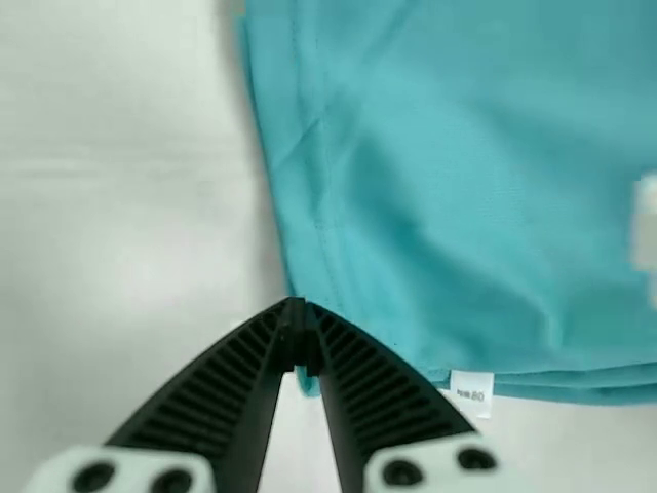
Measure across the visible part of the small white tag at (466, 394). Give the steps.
Actual span ≈ 1.6 cm
Edges: (451, 393), (493, 396)
Span in the image = √((493 − 451)² + (396 − 393)²) = 42 px
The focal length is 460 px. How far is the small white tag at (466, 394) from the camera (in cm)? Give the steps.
Depth = focal length × actual span ÷ span in the image = 460 × 1.6 ÷ 42 = 17.5 cm
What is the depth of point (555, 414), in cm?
18.2
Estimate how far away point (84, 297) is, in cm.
17.1
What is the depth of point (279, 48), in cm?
14.3
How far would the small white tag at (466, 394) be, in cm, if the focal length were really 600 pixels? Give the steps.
Depth = focal length × actual span ÷ span in the image = 600 × 1.6 ÷ 42 = 22.9 cm
